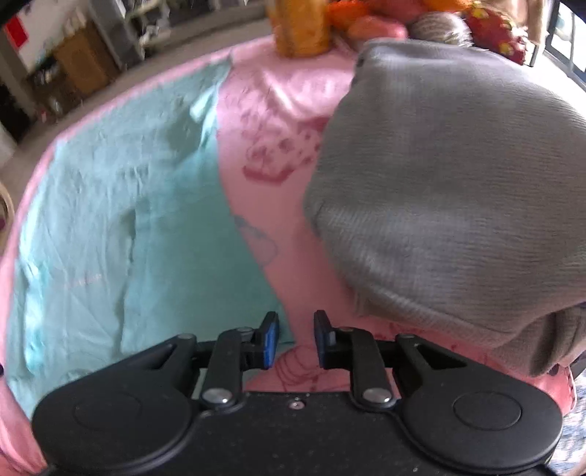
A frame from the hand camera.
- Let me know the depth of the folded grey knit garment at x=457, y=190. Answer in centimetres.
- Around 12.0 centimeters
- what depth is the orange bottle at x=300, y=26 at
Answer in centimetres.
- Around 28.5 centimeters
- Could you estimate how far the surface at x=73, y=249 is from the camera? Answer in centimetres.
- Around 23.1 centimeters
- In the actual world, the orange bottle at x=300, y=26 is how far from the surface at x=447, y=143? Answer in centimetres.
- Around 31.6 centimeters
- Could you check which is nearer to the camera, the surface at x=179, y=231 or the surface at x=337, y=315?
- The surface at x=337, y=315
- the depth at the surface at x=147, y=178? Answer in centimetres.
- Around 25.4 centimeters
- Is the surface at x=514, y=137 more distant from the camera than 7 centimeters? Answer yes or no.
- Yes
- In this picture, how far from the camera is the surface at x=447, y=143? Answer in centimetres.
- Around 12.4 centimeters
